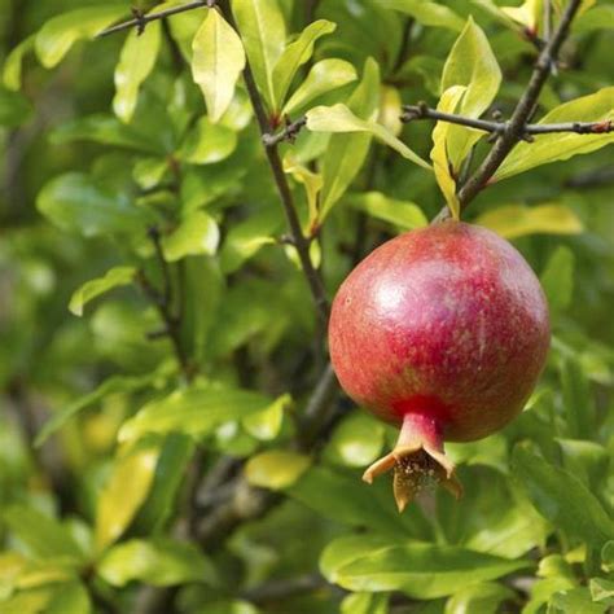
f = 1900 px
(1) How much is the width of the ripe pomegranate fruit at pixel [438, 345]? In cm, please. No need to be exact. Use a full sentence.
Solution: Width-wise, the ripe pomegranate fruit at pixel [438, 345] comes in at 7 centimeters.
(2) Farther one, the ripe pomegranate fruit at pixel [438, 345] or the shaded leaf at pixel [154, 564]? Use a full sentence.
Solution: In this photo, of the ripe pomegranate fruit at pixel [438, 345] and the shaded leaf at pixel [154, 564], the more distant one is the shaded leaf.
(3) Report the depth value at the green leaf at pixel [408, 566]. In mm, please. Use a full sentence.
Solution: The range from the camera to the green leaf at pixel [408, 566] is 761 millimeters.
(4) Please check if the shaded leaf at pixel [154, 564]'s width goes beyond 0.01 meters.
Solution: yep
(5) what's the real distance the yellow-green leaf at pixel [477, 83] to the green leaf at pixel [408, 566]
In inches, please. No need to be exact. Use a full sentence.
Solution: The yellow-green leaf at pixel [477, 83] and the green leaf at pixel [408, 566] are 8 inches apart.
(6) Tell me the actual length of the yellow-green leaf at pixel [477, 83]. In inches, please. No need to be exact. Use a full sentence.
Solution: Tip to tip, the yellow-green leaf at pixel [477, 83] measures about 2 inches.
